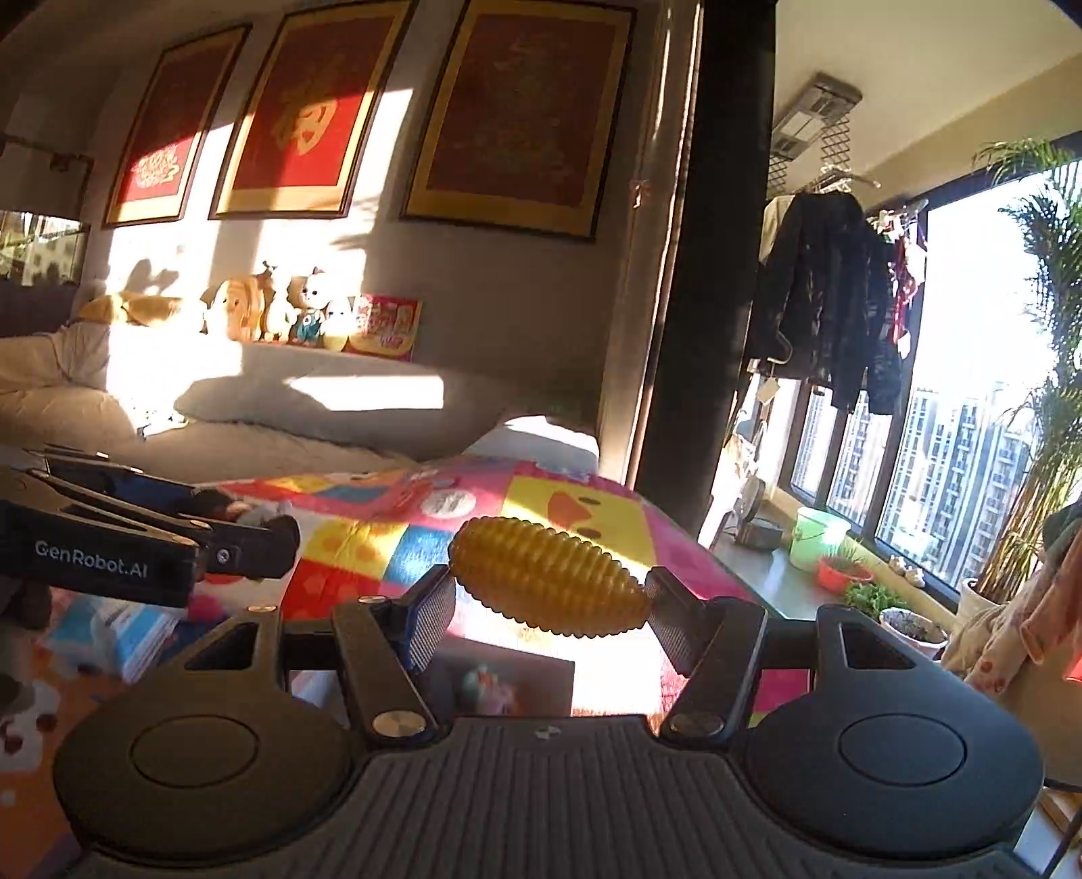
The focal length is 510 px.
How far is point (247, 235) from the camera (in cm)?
162.1
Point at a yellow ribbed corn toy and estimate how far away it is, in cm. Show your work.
Location: (535, 575)
Edge pixels: (533, 627), (564, 533)
Size in pixels = sqrt((564 - 533)^2 + (627 - 533)^2) = 99 px
Actual size: about 2.4 cm
Depth = focal length * actual size / size in pixels = 510 * 2.4 / 99 = 12.4 cm
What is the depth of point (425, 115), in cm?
151.8
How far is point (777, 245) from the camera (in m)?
1.576
